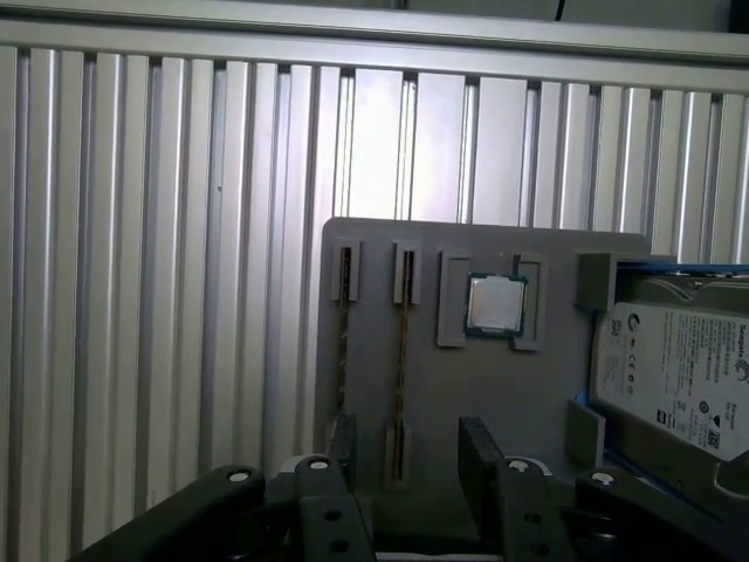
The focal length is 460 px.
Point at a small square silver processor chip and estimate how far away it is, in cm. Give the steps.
Position in the image: (495, 309)
Edge pixels: (493, 335), (498, 275)
Size in pixels = sqrt((498 - 493)^2 + (335 - 275)^2) = 60 px
Actual size: about 3.6 cm
Depth = focal length * actual size / size in pixels = 460 * 3.6 / 60 = 27.6 cm
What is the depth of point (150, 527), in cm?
8.4
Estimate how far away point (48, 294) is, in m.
0.289
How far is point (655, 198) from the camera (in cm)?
29.5
